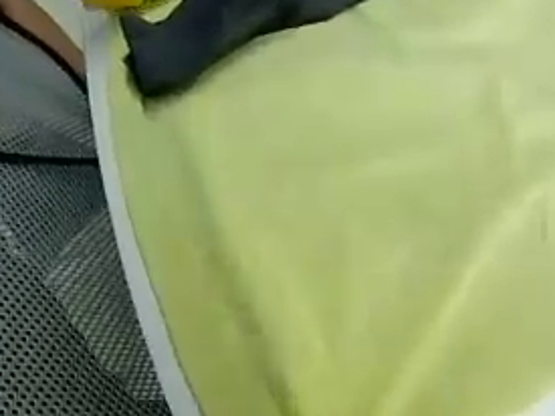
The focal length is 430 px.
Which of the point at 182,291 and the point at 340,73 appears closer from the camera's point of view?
the point at 182,291

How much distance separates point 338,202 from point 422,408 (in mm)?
79

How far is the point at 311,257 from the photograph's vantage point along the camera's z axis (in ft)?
0.48

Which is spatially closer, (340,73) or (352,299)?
(352,299)

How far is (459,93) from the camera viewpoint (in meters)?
0.17

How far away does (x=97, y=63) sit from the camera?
9.95 inches

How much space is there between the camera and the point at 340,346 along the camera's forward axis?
0.13 m

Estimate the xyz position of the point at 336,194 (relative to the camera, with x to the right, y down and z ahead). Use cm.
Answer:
(2.2, -0.5, 15.8)

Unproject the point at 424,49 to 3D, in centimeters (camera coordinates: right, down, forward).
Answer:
(6.9, -7.9, 18.9)

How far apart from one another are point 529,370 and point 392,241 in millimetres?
64

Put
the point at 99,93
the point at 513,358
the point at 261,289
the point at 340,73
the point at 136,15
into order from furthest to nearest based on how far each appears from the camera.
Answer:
the point at 136,15 > the point at 99,93 > the point at 340,73 > the point at 261,289 > the point at 513,358

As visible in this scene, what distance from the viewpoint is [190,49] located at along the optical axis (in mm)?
210

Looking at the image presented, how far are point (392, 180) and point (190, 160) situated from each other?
0.09 m

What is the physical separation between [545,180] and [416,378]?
0.09m

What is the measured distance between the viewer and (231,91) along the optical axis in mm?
200

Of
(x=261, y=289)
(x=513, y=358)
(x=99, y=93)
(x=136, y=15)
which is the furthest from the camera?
(x=136, y=15)

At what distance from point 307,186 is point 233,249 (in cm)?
3.7

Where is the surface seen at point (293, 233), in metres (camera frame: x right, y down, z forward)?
(0.006, 0.009, 0.154)

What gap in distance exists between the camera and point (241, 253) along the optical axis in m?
0.15

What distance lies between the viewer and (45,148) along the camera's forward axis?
211 millimetres

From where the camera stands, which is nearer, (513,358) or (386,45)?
(513,358)

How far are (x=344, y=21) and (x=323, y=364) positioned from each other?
0.17 m

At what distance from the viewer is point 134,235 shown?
17.3 cm
